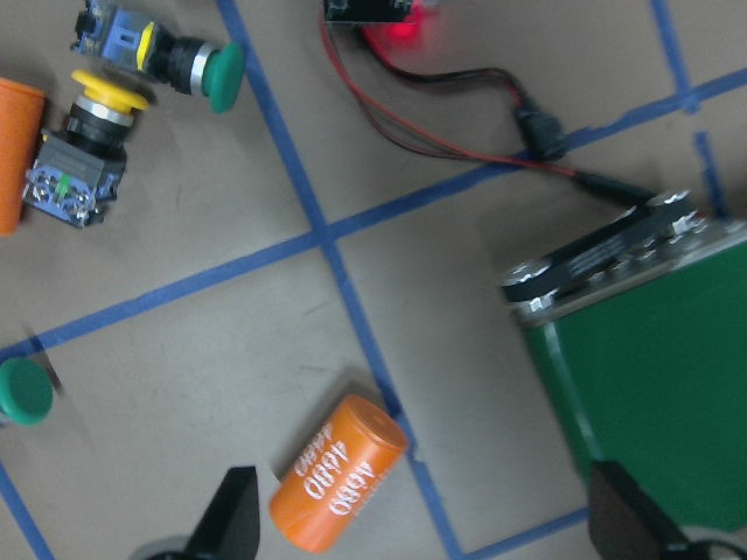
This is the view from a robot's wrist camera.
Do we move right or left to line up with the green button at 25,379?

left

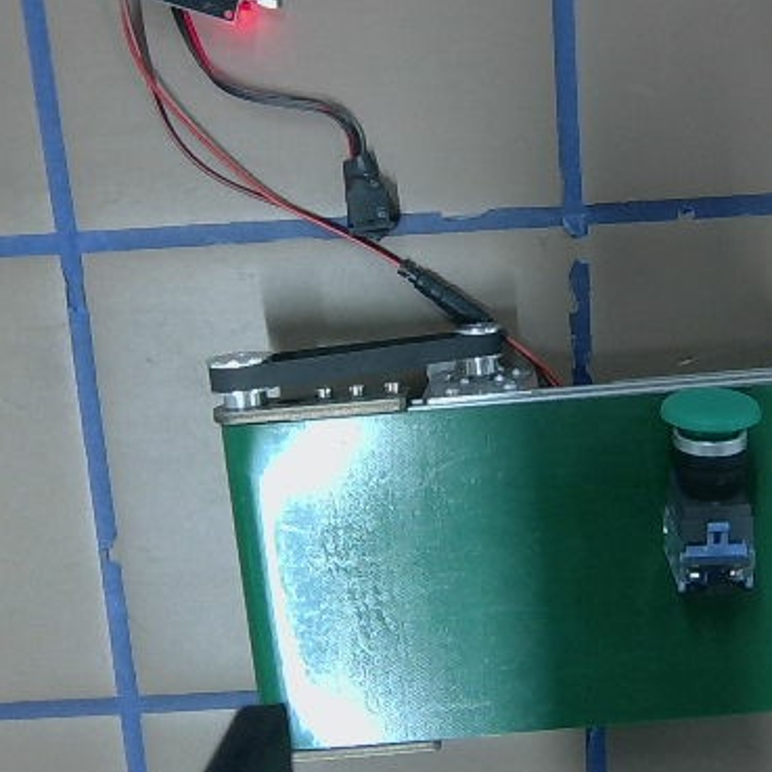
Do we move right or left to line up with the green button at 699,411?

right

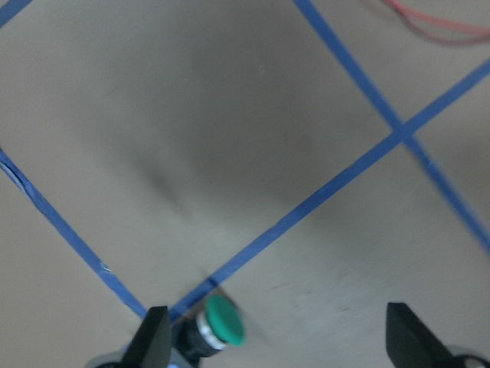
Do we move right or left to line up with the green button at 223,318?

left

